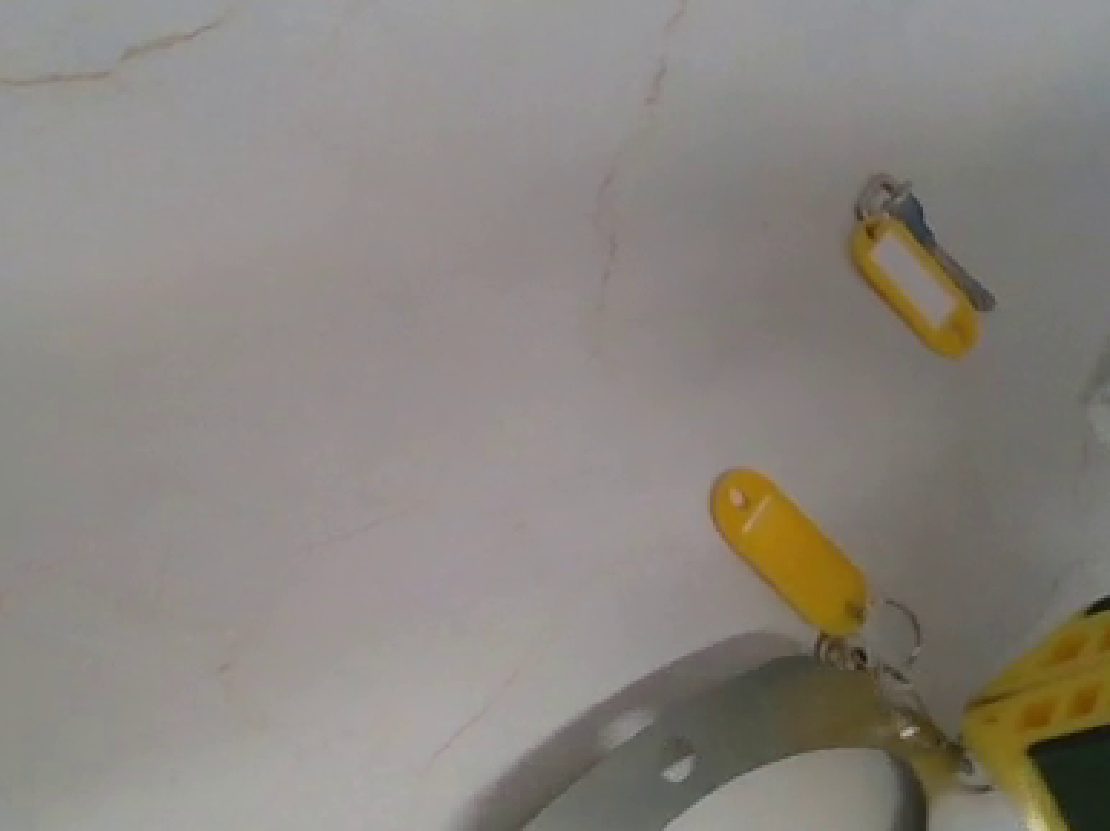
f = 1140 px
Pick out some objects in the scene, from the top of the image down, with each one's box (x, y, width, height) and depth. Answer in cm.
1. yellow key tag: [851, 216, 130, 141]; 32.3 cm
2. yellow key tag: [710, 469, 161, 166]; 27.5 cm

